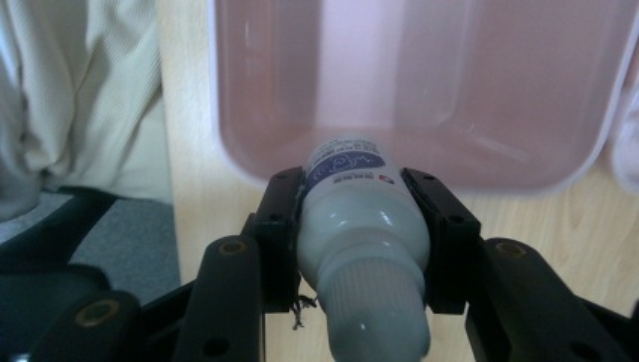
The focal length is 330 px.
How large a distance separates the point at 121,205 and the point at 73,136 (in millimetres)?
786

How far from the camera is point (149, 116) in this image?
0.288 meters

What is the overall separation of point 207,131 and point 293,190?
189 millimetres

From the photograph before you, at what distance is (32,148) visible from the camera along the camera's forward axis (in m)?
0.288

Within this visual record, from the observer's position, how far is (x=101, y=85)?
281 mm

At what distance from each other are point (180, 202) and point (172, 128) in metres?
0.063

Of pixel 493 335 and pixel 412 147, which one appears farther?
pixel 412 147

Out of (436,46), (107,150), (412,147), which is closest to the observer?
(436,46)

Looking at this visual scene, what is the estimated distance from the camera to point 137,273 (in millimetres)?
1066

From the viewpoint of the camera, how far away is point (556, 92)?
0.248 meters

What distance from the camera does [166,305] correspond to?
0.217ft

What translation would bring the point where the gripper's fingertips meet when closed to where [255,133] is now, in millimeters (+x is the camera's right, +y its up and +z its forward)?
(-58, 43, 140)

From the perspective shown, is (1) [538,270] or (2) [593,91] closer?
(1) [538,270]

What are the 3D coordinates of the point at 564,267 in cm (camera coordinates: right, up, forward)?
(22.9, -8.1, 30.3)

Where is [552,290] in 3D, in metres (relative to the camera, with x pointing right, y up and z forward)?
(0.042, -0.020, 0.058)

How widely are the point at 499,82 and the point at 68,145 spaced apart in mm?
374

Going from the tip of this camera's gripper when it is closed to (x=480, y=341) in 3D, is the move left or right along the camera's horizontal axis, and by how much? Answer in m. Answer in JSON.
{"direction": "right", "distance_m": 0.025}

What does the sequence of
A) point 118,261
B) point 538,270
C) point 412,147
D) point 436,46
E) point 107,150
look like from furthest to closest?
point 118,261 > point 107,150 > point 412,147 > point 436,46 > point 538,270

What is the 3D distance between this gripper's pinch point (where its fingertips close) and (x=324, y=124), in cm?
15.2

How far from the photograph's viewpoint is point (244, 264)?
0.066 meters

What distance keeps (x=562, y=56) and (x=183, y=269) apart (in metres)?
0.355

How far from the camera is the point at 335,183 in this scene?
82 millimetres

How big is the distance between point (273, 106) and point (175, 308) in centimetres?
20.2

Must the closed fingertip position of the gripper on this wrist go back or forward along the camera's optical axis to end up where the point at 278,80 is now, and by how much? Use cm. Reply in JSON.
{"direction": "forward", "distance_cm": 13.2}

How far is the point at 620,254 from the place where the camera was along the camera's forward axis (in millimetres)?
299

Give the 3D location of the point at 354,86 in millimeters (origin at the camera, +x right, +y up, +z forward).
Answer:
(27, 71, 246)

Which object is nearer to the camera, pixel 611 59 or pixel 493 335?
pixel 493 335
